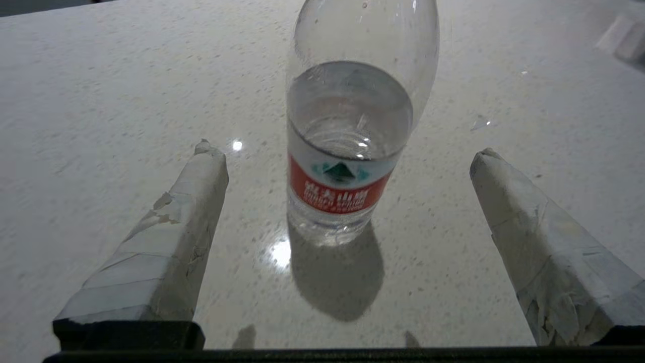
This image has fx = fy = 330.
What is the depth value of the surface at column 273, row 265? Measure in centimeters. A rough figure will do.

about 21 cm

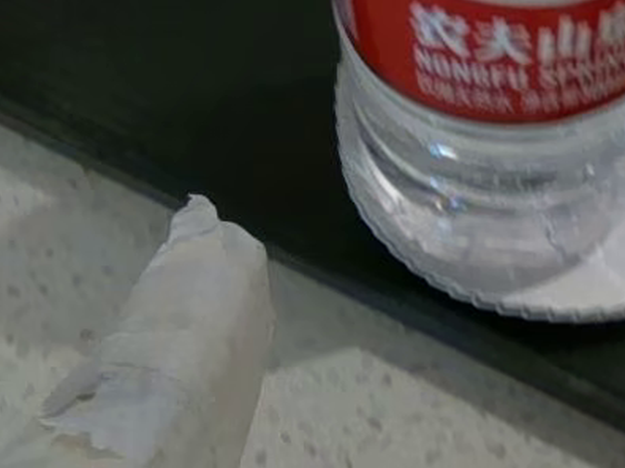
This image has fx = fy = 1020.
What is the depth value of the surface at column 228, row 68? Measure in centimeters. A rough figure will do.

about 24 cm

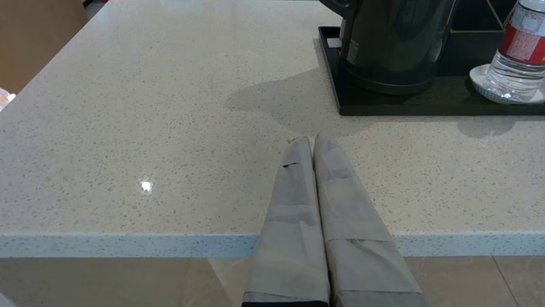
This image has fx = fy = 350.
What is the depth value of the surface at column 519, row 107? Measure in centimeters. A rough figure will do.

about 45 cm

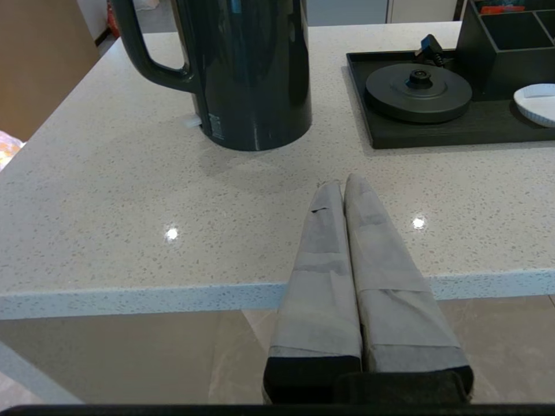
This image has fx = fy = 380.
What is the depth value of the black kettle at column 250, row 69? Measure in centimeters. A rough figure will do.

about 39 cm

